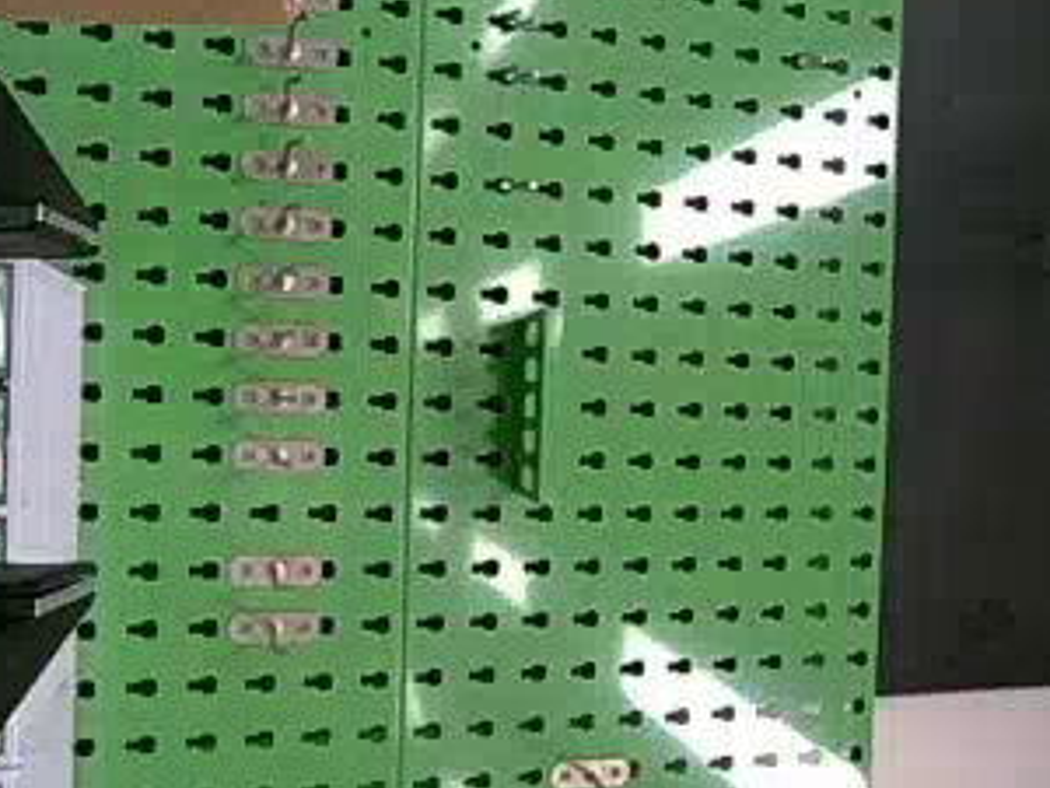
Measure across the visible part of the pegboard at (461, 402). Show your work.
Physical size ≈ 84.0 cm
Edges: (89, 402), (883, 402)
Size in pixels = 883 − 89 = 794 px
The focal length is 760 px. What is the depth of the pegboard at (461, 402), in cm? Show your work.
Distance = focal length × physical size / size in pixels = 760 × 84.0 / 794 = 80.4 cm
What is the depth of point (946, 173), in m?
0.946
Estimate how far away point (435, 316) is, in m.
0.754
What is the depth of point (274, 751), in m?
0.733
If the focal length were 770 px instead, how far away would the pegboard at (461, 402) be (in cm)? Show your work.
Distance = focal length × physical size / size in pixels = 770 × 84.0 / 794 = 81.5 cm
